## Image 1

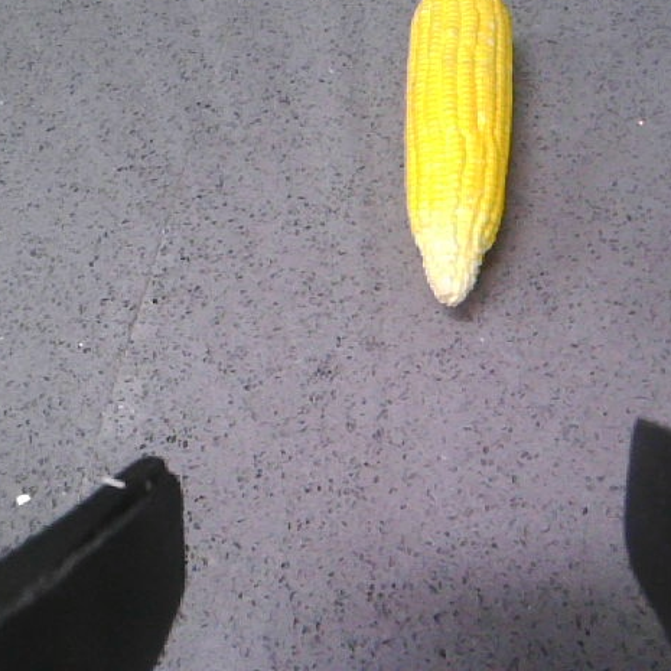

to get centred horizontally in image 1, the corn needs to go left.
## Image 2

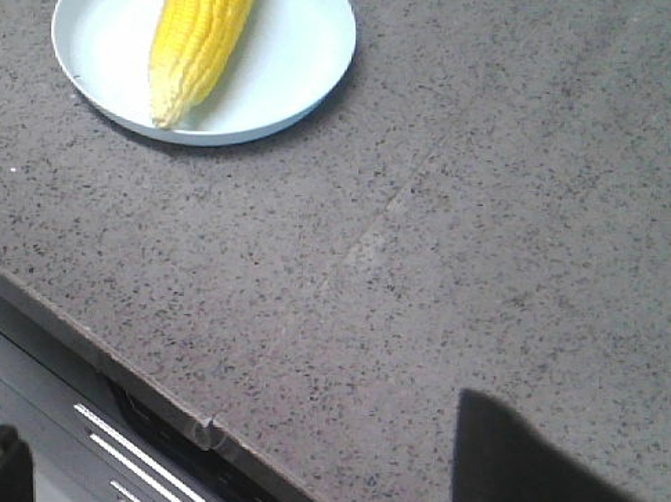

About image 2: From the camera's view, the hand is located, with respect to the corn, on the right.
